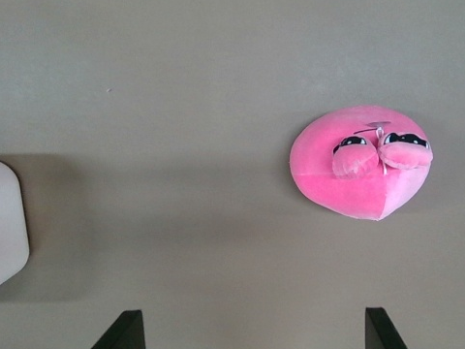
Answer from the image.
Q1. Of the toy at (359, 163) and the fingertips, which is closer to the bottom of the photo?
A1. the fingertips

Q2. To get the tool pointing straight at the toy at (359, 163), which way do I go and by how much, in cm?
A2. 9.6 cm to the right, 4.9 cm up

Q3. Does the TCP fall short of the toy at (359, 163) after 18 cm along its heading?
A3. yes

